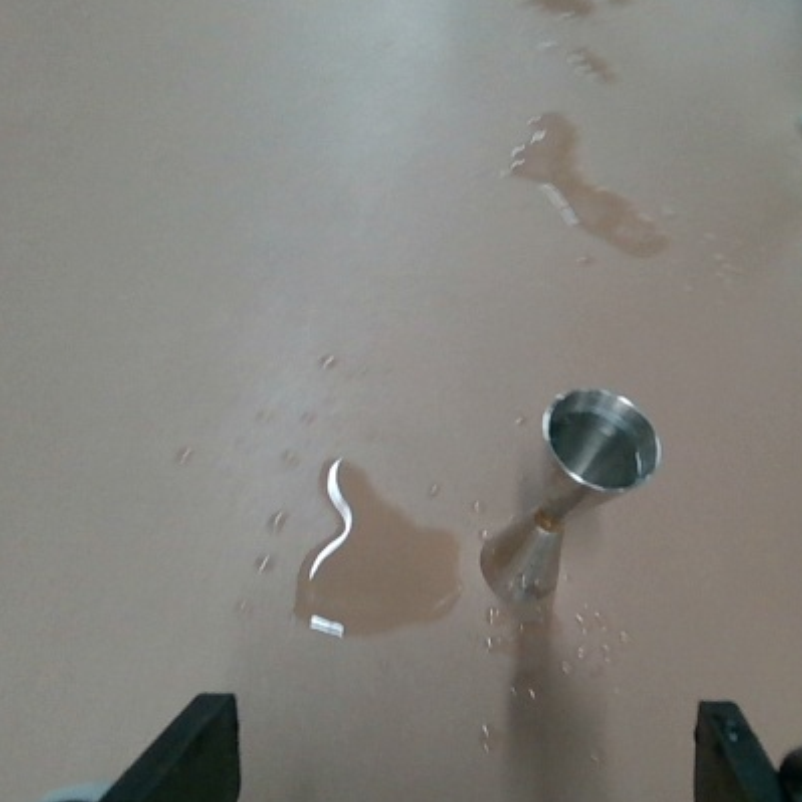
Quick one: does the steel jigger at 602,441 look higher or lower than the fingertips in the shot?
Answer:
higher
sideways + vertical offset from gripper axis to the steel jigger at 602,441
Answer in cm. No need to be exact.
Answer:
4 right; 5 up
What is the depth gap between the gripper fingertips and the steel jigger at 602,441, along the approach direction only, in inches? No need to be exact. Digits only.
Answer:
6
